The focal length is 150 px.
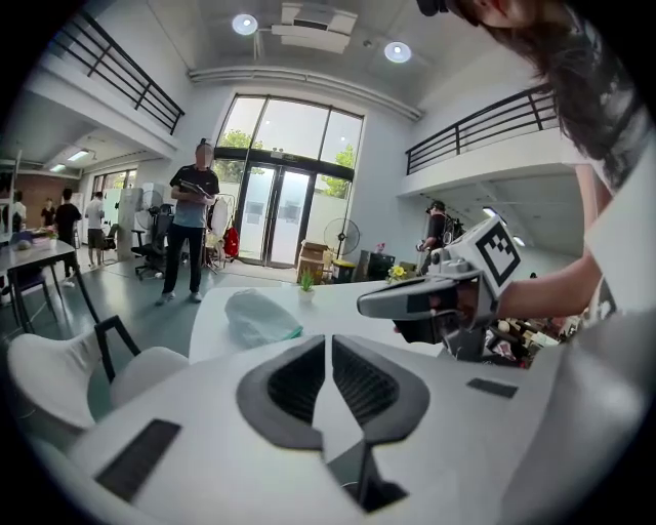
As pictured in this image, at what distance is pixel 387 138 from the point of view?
3232mm

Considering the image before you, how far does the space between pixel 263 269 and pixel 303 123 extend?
12.221ft

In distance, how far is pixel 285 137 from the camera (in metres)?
3.072

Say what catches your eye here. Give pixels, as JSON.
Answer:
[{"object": "person", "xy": [192, 231]}]

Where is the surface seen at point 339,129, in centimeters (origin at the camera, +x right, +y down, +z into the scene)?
(30.2, -337.2, 326.0)

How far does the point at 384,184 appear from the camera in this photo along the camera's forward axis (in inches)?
134.53

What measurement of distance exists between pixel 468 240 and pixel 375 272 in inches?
122.14

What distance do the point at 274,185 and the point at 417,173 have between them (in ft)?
10.853

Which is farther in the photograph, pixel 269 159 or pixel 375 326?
pixel 269 159

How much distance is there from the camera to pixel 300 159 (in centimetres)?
322.6

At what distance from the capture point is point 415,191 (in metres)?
3.044

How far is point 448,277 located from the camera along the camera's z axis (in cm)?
13.9

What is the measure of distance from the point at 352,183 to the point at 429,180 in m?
1.782

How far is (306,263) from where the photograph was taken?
298.5cm

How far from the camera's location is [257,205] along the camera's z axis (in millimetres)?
3304

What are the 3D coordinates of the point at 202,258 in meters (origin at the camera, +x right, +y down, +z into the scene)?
(-2.437, -0.032, 2.511)

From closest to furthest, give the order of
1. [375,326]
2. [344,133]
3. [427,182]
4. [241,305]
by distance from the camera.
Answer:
1. [241,305]
2. [375,326]
3. [427,182]
4. [344,133]

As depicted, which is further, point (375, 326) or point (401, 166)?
point (401, 166)
